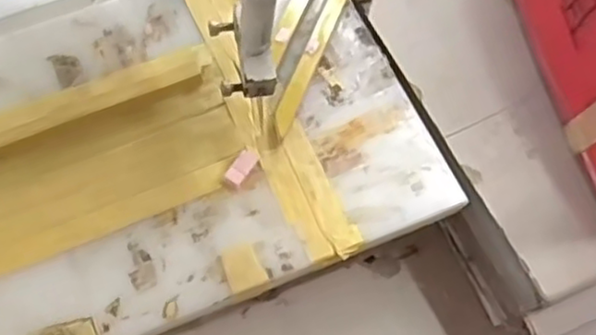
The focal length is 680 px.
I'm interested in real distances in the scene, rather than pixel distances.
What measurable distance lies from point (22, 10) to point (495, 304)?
37.1 centimetres

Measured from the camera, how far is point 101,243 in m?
0.349

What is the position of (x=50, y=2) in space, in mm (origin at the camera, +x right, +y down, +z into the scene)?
(-177, -119, 474)

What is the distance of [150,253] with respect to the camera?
0.350m

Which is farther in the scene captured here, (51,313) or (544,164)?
(544,164)

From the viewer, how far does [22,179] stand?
35.4 cm

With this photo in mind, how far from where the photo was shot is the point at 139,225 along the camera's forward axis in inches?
14.00

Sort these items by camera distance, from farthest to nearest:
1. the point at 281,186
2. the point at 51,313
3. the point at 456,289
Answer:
the point at 456,289 → the point at 281,186 → the point at 51,313

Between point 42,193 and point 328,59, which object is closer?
point 42,193

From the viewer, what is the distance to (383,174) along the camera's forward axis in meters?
0.383

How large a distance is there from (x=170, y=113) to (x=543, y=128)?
21.0 cm

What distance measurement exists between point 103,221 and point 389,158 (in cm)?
16.1

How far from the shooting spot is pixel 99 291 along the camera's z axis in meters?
0.338

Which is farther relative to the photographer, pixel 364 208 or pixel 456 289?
pixel 456 289

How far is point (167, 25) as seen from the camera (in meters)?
0.404

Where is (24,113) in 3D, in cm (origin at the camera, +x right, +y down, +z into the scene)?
(-15.5, -3.1, 36.9)

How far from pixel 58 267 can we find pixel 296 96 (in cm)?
16.1

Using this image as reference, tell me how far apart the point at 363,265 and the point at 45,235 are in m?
0.194

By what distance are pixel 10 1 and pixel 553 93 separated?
364 millimetres

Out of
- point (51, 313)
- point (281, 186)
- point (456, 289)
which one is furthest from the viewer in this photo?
point (456, 289)

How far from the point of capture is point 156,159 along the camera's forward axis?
1.213ft

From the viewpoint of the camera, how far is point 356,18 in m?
0.420

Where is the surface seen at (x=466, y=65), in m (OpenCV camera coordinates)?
(0.096, -0.058, 0.416)
